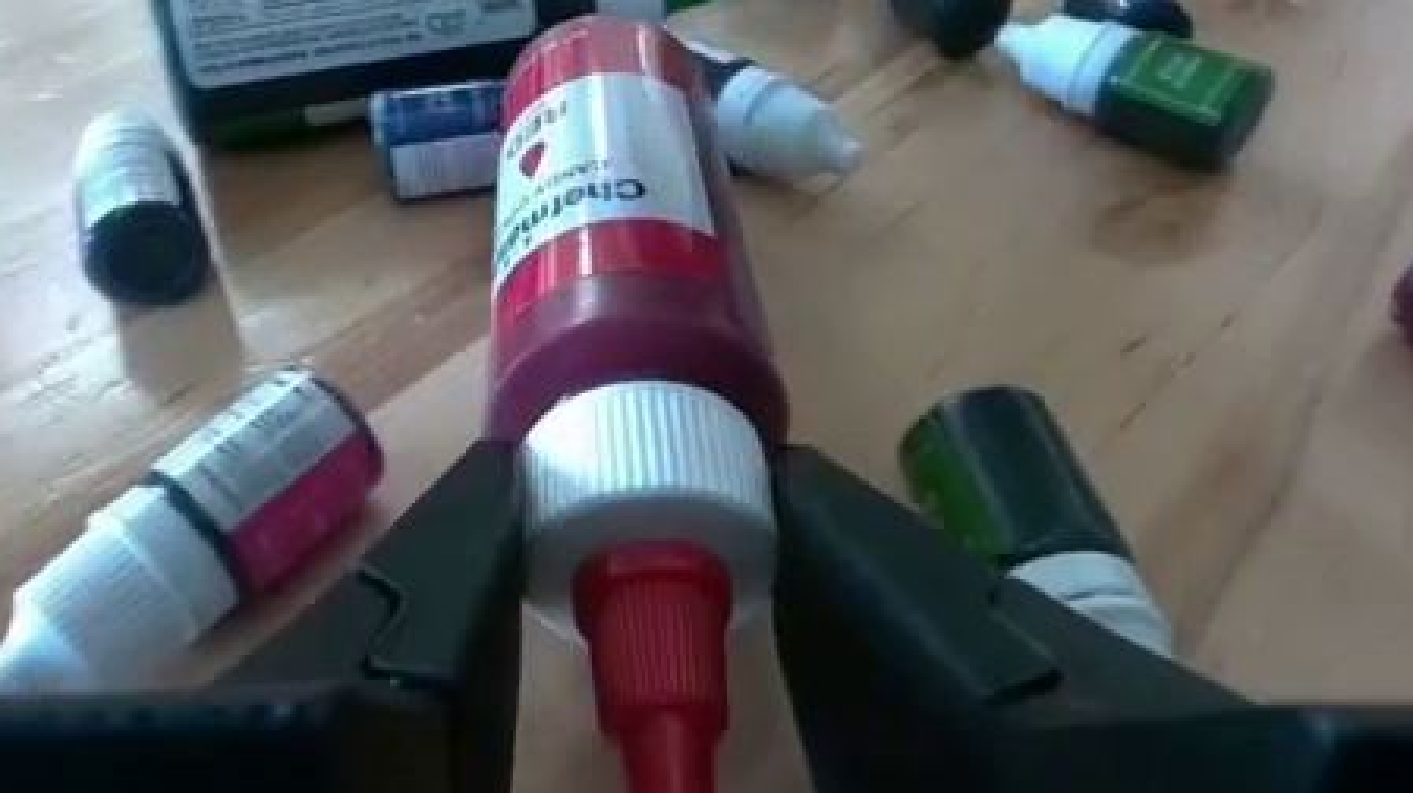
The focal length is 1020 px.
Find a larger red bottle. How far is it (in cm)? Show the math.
Location: (640, 407)
Edges: (486, 427), (781, 441)
Size in the image = √((781 − 486)² + (441 − 427)²) = 295 px
Actual size ≈ 3.2 cm
Distance from the camera = focal length × actual size ÷ size in the image = 1020 × 3.2 ÷ 295 = 11.1 cm
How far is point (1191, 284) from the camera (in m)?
0.164
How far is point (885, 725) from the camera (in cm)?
7.7
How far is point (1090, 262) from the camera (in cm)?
16.9
